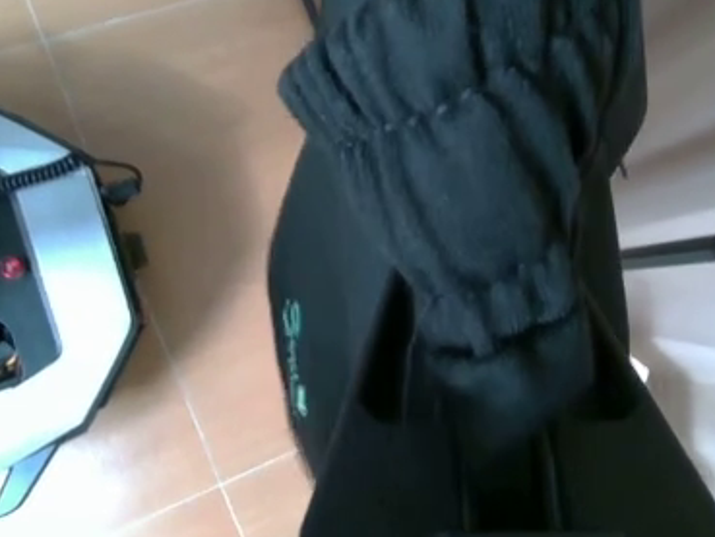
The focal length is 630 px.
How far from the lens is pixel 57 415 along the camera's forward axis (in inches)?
32.46

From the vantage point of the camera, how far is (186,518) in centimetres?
110.9

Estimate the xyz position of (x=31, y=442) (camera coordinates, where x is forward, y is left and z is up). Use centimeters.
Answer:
(81.6, 39.9, -21.6)

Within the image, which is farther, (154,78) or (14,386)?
(154,78)

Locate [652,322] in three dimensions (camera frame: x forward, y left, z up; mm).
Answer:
(1110, -553, -103)

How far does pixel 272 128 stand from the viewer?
1.20 meters

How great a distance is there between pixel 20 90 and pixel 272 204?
0.46 metres

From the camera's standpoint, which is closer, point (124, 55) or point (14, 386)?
point (14, 386)

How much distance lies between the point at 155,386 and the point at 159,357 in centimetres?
5.0

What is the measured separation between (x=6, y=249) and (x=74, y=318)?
0.13 meters

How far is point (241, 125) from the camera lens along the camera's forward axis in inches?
46.80

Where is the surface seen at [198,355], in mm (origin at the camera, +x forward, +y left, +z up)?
(1135, 275, -153)

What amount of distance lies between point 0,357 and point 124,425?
29.1cm

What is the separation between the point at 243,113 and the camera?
46.88 inches

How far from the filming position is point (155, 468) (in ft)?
3.63

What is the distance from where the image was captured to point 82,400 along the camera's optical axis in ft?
2.72

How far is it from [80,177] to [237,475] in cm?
57.2

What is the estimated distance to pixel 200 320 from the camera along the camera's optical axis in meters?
1.14

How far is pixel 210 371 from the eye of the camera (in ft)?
3.73

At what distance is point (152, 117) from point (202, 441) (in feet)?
1.92
